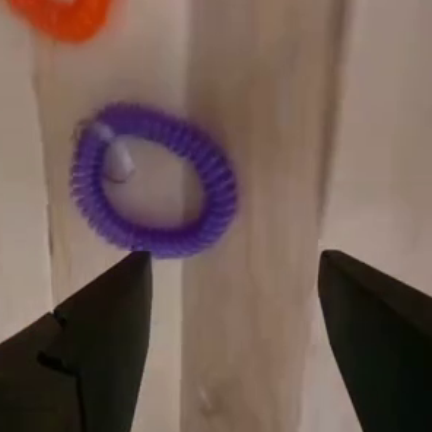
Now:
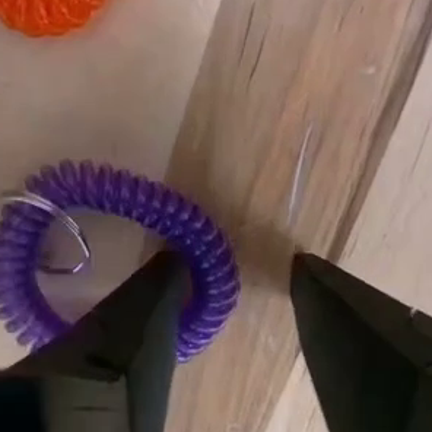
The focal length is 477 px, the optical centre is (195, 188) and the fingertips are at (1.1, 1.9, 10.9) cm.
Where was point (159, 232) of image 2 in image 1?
[180, 154]
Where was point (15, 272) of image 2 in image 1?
[89, 184]
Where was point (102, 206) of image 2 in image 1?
[142, 135]
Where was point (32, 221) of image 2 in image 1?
[96, 148]
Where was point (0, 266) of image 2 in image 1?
[80, 180]
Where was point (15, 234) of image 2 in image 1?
[86, 158]
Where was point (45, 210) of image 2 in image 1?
[103, 141]
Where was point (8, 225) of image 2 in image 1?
[81, 152]
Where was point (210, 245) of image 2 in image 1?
[215, 166]
